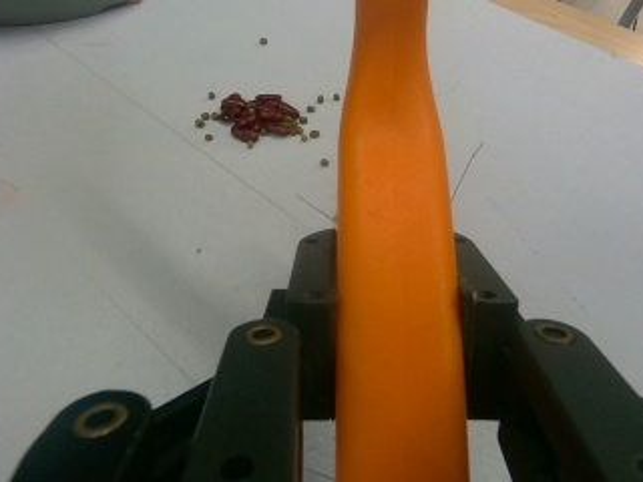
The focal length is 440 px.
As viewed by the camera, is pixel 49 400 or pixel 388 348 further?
pixel 49 400

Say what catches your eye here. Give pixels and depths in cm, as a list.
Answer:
- orange brush handle (396, 201): 9.0 cm

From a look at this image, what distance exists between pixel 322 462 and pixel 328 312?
121 millimetres

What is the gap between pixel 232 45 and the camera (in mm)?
327

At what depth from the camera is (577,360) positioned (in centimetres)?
6.3

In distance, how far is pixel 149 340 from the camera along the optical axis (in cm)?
19.7

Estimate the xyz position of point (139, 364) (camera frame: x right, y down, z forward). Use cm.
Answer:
(-7.8, 5.3, 19.1)

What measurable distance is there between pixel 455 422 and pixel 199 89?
0.923 feet

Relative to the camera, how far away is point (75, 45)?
318 mm

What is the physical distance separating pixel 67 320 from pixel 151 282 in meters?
0.04

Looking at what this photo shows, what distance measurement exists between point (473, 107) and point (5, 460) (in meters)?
0.31

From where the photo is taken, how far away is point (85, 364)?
0.19m

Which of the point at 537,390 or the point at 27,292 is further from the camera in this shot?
the point at 27,292

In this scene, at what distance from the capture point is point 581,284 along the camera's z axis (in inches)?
8.69

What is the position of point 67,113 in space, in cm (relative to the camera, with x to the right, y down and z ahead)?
(-15.8, -7.9, 27.8)

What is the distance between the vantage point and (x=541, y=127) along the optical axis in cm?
28.9

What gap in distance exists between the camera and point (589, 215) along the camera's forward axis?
24.7cm

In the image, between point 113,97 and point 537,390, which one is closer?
point 537,390
